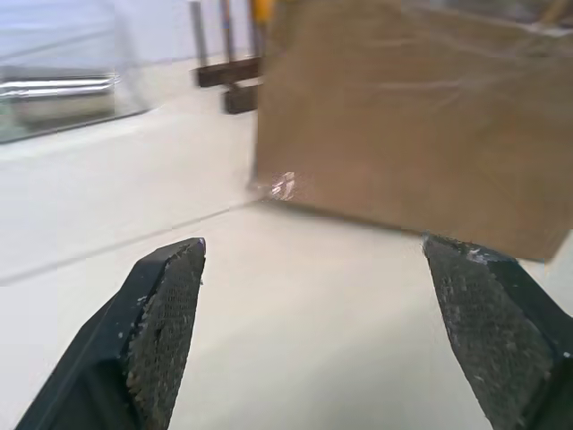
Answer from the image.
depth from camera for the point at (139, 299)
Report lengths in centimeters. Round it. 7 cm
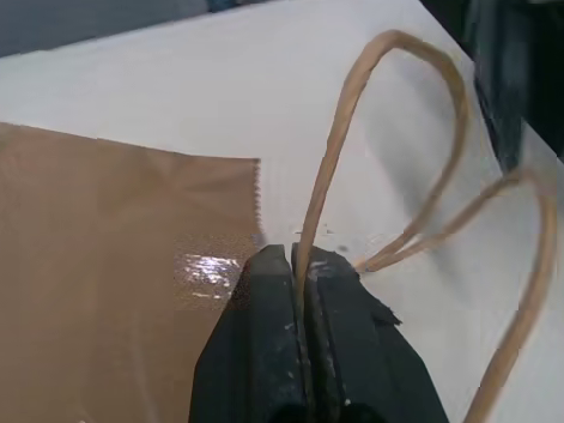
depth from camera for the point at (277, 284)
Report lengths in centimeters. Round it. 8 cm
